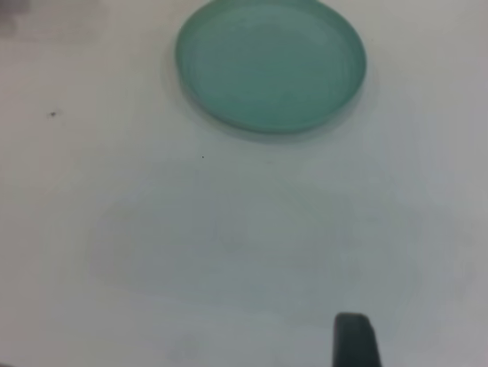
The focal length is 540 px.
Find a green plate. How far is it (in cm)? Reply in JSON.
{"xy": [269, 66], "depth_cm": 58.7}
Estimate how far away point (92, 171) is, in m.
0.510
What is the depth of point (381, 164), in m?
0.533
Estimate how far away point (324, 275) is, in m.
0.468
